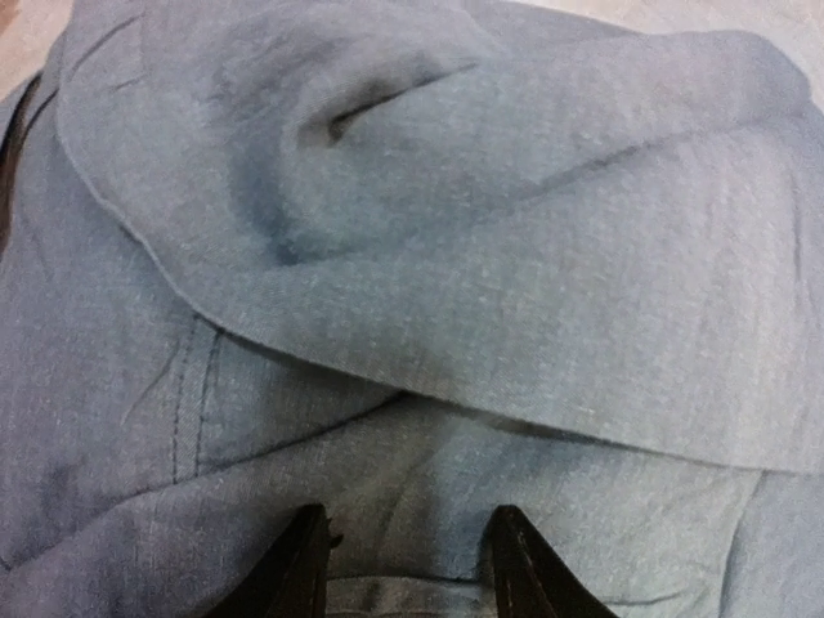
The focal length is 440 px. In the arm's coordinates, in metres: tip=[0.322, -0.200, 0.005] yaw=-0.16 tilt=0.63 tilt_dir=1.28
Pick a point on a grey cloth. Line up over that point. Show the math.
Grey cloth: at (413, 267)
Going straight down, the gripper lands at: (410, 528)
Gap right in the picture ≈ 0.000 m
Gap up in the picture ≈ 0.061 m
Picture right, in the arm's axes = (cos(yaw), sin(yaw)) = (cos(-0.16), sin(-0.16)) = (0.987, -0.159)
Picture up, in the arm's axes = (-sin(yaw), cos(yaw)) = (0.159, 0.987)
Move = gap right × picture right + gap up × picture up = 0.000 × (0.987, -0.159) + 0.061 × (0.159, 0.987) = (0.010, 0.060) m
New position = tip + move = (0.322, -0.200) + (0.010, 0.060) = (0.332, -0.140) m
Length of the move = √(0.010² + 0.060²) = 0.061 m
Lined up already (within 0.02 m)? 0.061 ≥ 0.02, so no
